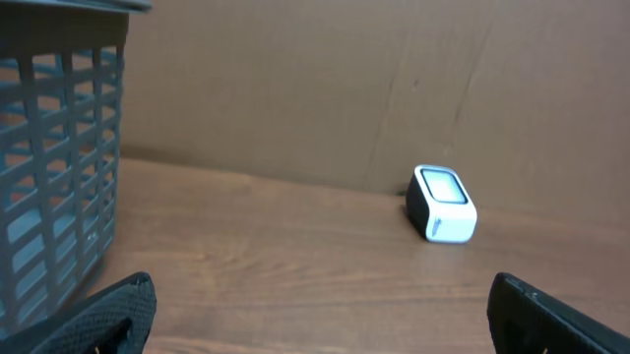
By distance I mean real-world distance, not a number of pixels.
how far between pixel (245, 233) and pixel (194, 231)
7.0 cm
From this vantage point, how far off is pixel (202, 169)?
62.4 cm
How much is the distance from pixel (303, 185) to pixel (118, 132)?
38.2 cm
Is the camera closer to pixel (194, 231) than to pixel (503, 65)? Write 1 for yes and 0 for no.
1
I'd like the distance from the camera to pixel (303, 185).
64.0 cm
Which of pixel (118, 132) or pixel (245, 233) is the shorter distance from the camera?
pixel (118, 132)
Between pixel (476, 164) and pixel (503, 65), how far is it?
19.5 cm
camera to pixel (476, 164) distance pls
65.7 cm
